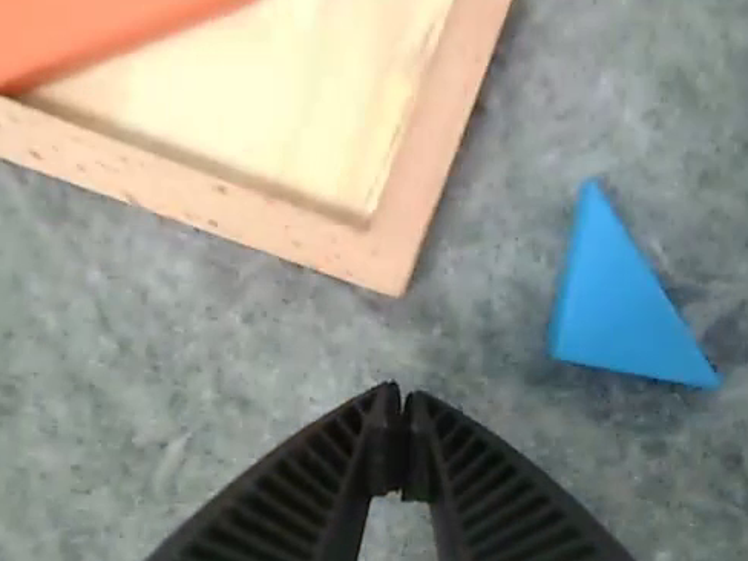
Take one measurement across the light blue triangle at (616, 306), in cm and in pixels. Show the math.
True size ≈ 2.4 cm
Edge pixels: (549, 348), (658, 280)
Size in pixels = √((658 - 549)² + (348 - 280)²) = 128 px
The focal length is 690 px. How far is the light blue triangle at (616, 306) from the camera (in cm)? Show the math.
Depth = focal length · true size / size in pixels = 690 · 2.4 / 128 = 12.9 cm
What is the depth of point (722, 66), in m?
0.138
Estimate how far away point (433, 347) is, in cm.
13.5
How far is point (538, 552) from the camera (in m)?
0.087
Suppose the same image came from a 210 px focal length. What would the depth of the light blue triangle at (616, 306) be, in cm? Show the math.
Depth = focal length · true size / size in pixels = 210 · 2.4 / 128 = 3.9 cm
